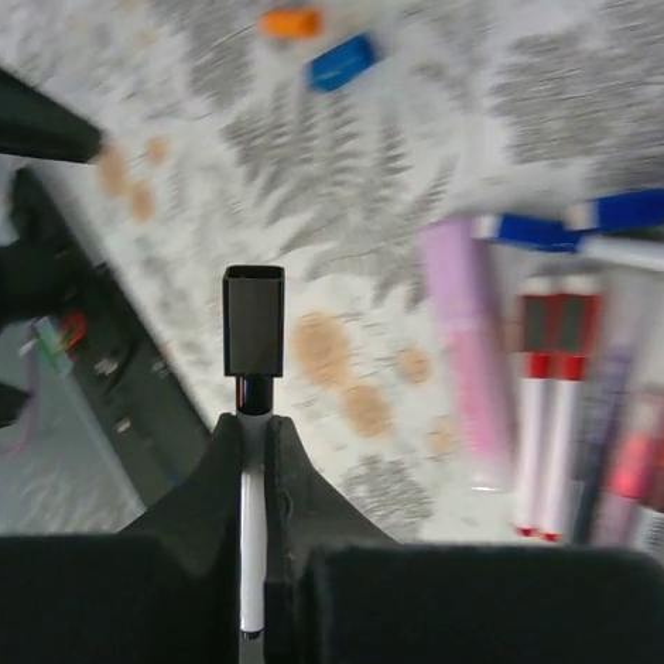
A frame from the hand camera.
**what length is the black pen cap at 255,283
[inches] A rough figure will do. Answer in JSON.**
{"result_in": 1}

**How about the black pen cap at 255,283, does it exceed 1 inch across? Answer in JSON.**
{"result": false}

